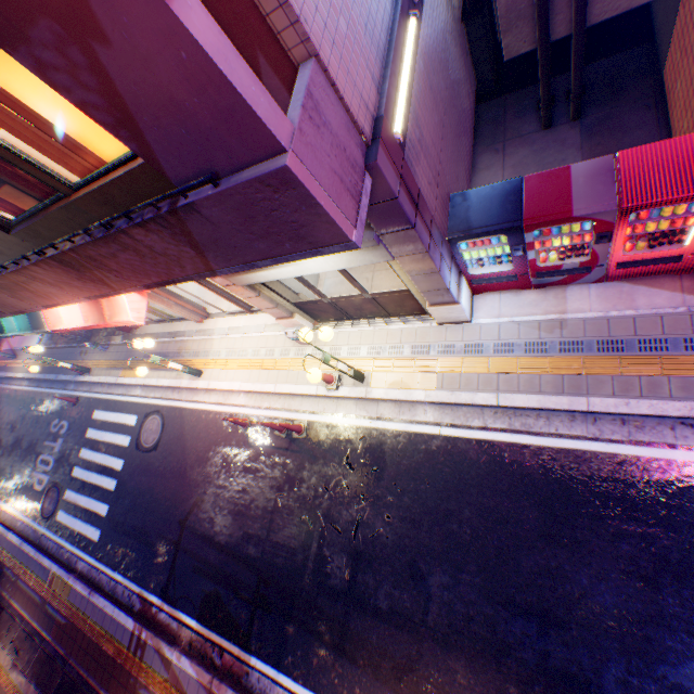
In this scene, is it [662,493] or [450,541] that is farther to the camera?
[450,541]

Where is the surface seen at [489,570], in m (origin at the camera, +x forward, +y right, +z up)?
(5.82, 2.39, -3.76)

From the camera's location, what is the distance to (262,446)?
9117mm

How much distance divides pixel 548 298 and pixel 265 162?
19.2ft

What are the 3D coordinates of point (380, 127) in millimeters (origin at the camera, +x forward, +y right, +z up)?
(3832, 365, 2425)

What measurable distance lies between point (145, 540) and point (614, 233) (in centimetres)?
1324

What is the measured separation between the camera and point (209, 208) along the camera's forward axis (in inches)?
132

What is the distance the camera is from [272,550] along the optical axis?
26.2 feet

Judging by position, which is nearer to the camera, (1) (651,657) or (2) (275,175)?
(2) (275,175)

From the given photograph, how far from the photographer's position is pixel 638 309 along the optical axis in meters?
5.79

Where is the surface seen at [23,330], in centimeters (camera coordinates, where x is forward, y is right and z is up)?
(1269, -1184, 61)

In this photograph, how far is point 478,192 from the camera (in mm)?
5648

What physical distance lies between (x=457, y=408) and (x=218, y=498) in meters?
6.75

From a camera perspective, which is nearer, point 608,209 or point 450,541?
point 608,209

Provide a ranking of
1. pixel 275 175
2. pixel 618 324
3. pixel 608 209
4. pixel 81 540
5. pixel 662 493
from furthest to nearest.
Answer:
pixel 81 540 → pixel 618 324 → pixel 662 493 → pixel 608 209 → pixel 275 175

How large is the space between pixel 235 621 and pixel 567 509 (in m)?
7.42

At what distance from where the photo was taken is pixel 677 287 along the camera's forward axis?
5.62 metres

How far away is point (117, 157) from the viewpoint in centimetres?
568

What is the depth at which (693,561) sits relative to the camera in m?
4.72

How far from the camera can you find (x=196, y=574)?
8844 millimetres

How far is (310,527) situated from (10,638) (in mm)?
12063

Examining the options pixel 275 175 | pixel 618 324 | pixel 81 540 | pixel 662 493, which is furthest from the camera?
pixel 81 540

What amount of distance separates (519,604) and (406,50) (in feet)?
27.4
